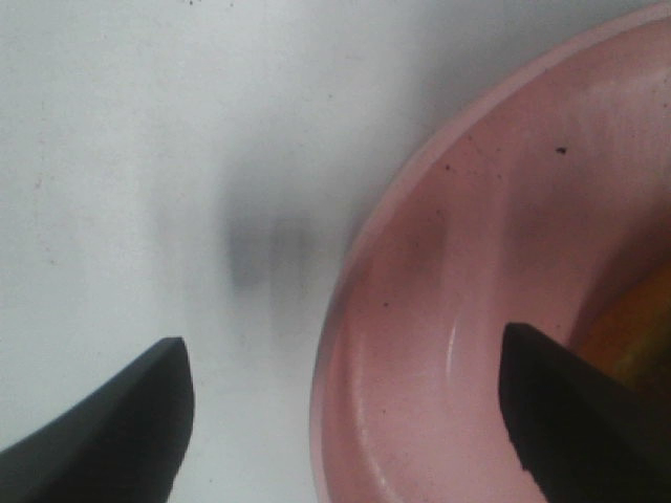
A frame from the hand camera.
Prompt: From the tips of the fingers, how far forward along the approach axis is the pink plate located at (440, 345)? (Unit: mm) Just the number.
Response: 35

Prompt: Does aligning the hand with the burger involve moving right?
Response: Yes

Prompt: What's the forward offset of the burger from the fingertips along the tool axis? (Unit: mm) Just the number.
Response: 24

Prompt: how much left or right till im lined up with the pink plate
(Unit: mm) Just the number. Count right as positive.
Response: 33

